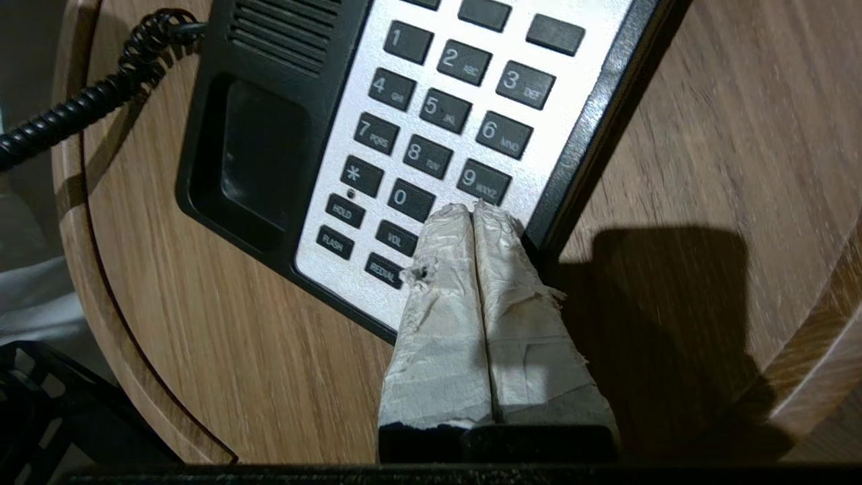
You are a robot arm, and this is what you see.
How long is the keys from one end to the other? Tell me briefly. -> 1.5 centimeters, roughly.
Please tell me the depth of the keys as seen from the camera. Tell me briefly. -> Estimated at 13.5 centimeters.
